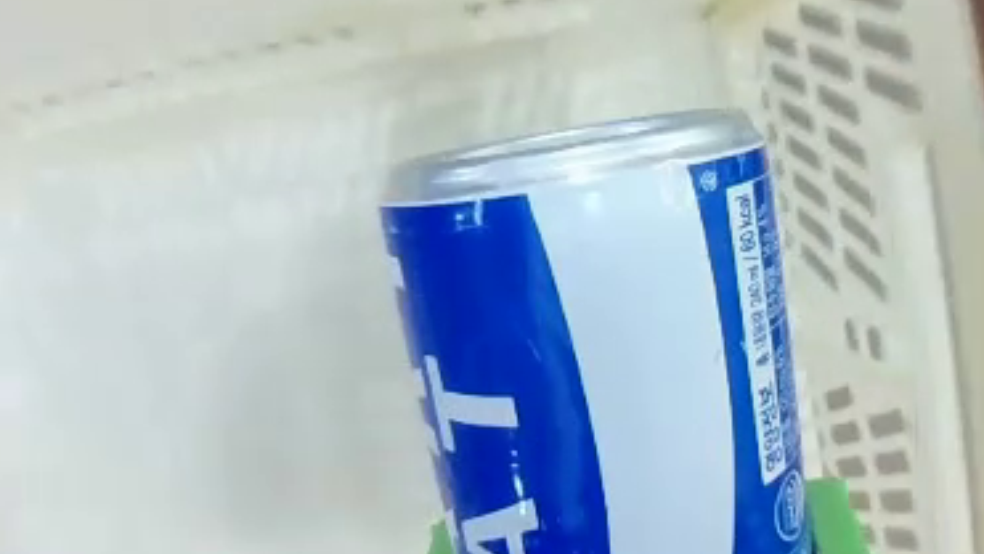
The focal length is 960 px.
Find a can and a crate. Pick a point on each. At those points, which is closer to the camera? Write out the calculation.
Can: at (590, 274), depth ≈ 10.5 cm
Crate: at (99, 467), depth ≈ 31.9 cm
Depths: 10.5 < 31.9
Answer: can
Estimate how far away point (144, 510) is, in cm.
32.3
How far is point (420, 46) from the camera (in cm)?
32.9
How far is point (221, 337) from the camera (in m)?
0.328
